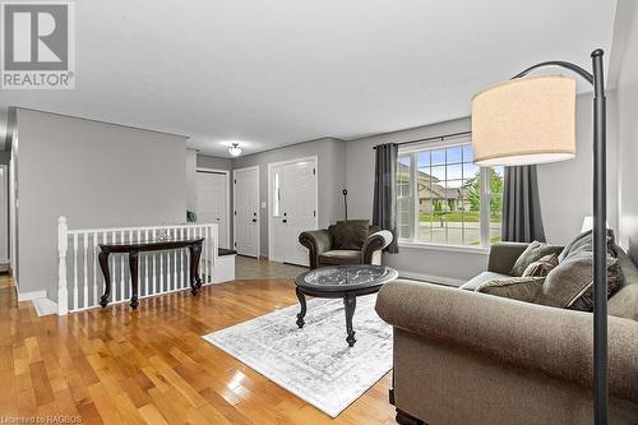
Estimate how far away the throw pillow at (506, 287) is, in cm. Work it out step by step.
Opposite edges: (475, 289), (541, 291)
Physical span ~ 29.8 cm
Span in the image = sqrt((541 - 475)**2 + (291 - 289)**2) = 66 px
Focal length ~ 310 px
Distance from the camera = focal length * physical span / span in the image = 310 * 29.8 / 66 = 140.0 cm
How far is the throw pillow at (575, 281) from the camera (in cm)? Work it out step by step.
Opposite edges: (542, 284), (623, 284)
Physical span ~ 33.0 cm
Span in the image = 623 - 542 = 81 px
Distance from the camera = focal length * physical span / span in the image = 310 * 33.0 / 81 = 126.3 cm
